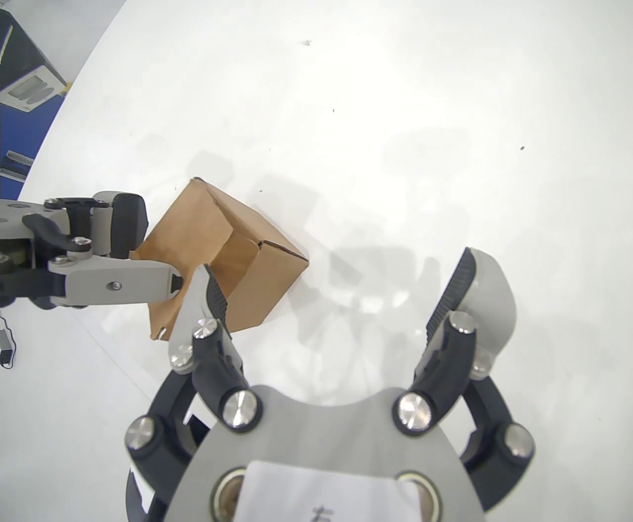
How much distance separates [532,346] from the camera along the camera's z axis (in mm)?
161

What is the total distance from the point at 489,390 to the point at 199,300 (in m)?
0.108

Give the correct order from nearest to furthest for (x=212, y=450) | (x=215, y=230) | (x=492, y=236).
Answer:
(x=212, y=450)
(x=215, y=230)
(x=492, y=236)

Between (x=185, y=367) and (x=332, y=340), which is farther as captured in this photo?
(x=332, y=340)

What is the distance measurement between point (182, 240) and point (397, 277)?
159 mm

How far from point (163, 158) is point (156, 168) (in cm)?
1.6

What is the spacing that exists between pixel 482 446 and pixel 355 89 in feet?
0.920

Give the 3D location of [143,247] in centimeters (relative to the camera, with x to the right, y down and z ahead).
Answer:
(-12.3, -0.1, 15.7)

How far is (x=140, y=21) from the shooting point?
393 mm

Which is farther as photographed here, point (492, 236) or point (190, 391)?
point (492, 236)

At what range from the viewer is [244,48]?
296 mm

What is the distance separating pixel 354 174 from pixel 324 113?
0.261 feet

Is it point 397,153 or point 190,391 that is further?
point 397,153

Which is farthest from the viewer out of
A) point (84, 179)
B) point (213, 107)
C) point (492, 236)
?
point (84, 179)

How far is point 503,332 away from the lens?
7.3 cm

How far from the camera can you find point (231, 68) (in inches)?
11.61

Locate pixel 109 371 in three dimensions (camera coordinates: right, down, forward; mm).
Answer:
(-1041, 602, 1065)

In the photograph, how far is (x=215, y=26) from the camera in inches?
12.68

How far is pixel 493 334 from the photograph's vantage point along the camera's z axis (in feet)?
0.244

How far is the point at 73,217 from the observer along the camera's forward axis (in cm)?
15.2

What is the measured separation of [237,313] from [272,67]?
285mm

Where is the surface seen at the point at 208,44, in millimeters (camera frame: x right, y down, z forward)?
(-163, -293, 319)

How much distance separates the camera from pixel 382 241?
204 millimetres
